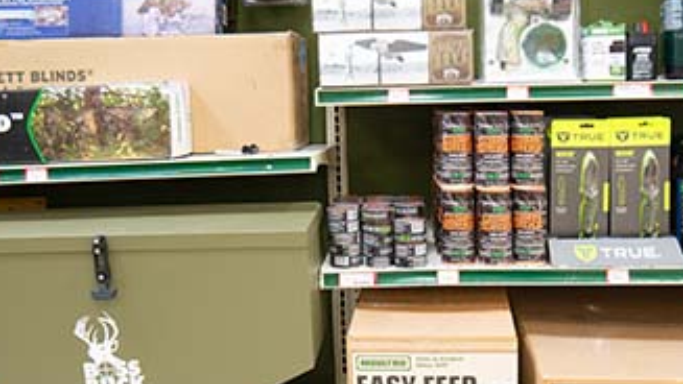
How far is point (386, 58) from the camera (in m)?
1.547
